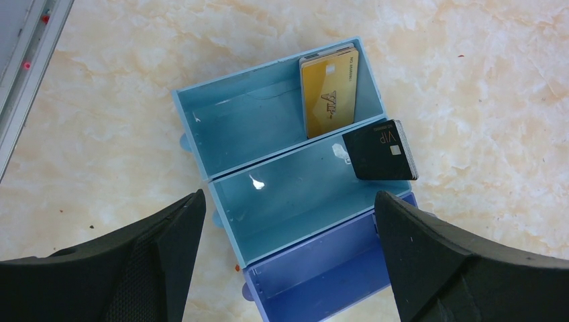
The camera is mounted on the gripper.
[request] Report the depth value at the card seen at x=329, y=73. A rough figure will do. Spell it out.
[reply] twenty-six centimetres
[request] Relative to the hand, does the card seen at x=329, y=73 fall on the left or right?
[reply] right
